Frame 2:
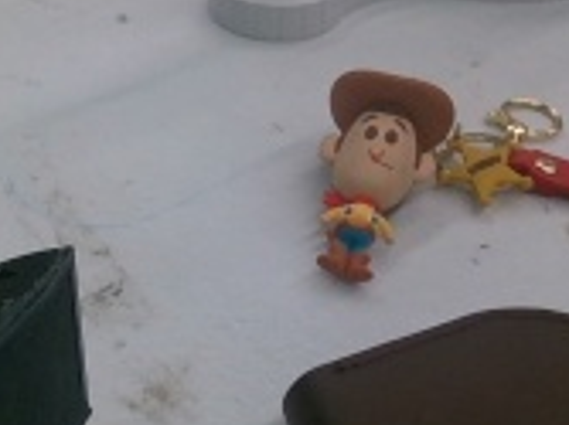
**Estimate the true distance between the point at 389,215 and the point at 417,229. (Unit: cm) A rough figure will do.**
They're about 1 cm apart.

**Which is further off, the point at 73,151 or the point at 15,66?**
The more distant is the point at 15,66.

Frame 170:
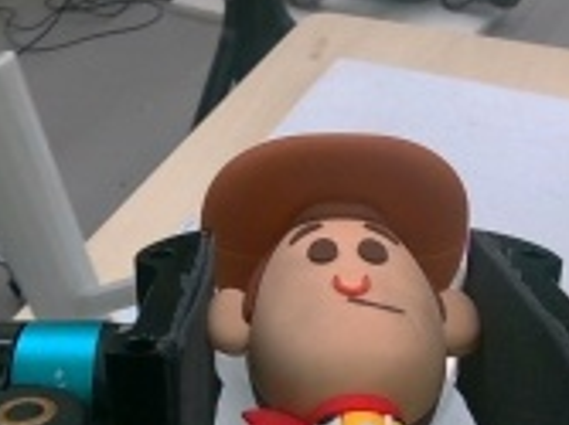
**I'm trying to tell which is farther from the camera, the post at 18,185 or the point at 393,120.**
The point at 393,120 sits farther back.

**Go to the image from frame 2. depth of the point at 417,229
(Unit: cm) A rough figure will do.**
About 23 cm from the camera.

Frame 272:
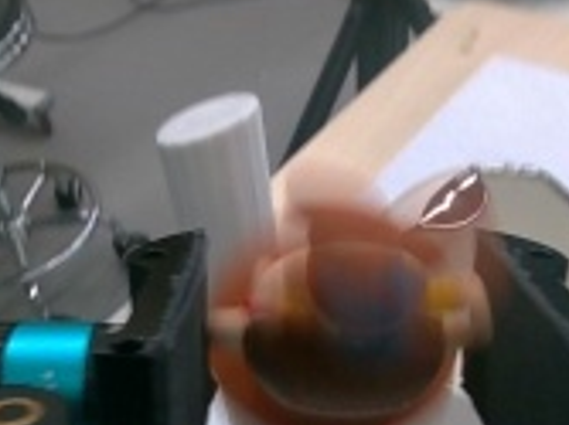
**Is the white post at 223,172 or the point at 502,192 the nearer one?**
The white post at 223,172, it seems.

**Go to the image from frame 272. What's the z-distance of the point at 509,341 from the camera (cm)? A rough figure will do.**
Maybe 10 cm.

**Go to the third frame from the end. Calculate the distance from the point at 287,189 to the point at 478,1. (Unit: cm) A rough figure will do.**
Looks like 17 cm.

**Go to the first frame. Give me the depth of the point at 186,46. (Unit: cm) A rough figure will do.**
Approximately 31 cm.

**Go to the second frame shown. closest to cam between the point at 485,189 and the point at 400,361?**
Pretty sure it's the point at 400,361.

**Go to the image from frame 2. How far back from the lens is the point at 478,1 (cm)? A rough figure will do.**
35 cm, roughly.

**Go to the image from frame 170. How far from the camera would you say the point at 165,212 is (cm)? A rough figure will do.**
Looks like 54 cm.

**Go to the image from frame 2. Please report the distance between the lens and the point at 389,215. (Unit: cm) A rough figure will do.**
Depth: 24 cm.

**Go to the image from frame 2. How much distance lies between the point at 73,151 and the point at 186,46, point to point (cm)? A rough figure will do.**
It's about 8 cm.

